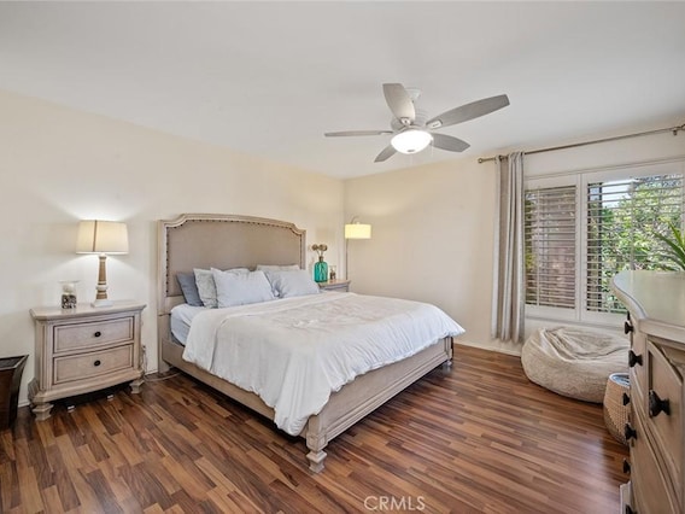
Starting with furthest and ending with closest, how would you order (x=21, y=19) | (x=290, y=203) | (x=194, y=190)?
(x=290, y=203) → (x=194, y=190) → (x=21, y=19)

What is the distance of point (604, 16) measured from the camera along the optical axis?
1834 mm

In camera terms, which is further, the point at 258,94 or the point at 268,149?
the point at 268,149

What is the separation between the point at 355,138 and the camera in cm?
364

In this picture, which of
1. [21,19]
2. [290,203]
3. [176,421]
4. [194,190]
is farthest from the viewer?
[290,203]

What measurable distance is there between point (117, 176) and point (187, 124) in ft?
2.79

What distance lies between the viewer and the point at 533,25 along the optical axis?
189cm

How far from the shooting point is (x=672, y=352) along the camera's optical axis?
0.67 meters

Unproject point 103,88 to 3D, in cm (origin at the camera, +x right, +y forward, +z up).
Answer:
(-190, 247, 133)

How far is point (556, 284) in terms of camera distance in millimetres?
3797

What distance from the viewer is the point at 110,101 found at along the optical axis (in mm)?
2694

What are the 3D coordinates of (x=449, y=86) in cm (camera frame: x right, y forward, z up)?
(81, 251, 130)

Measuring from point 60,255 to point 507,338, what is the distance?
4.72m

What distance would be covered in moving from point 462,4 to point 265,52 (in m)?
1.17

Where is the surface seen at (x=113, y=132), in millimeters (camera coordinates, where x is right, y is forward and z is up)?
(-2227, 3031, 1213)

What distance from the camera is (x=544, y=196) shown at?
3.87 meters

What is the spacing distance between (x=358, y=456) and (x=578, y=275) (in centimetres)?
313

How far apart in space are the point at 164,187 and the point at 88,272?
1117mm

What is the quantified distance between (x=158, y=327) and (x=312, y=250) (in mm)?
2534

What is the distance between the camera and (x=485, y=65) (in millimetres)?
2256

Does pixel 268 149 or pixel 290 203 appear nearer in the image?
pixel 268 149

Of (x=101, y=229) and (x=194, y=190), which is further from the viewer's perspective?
(x=194, y=190)

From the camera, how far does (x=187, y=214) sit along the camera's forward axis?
3506mm
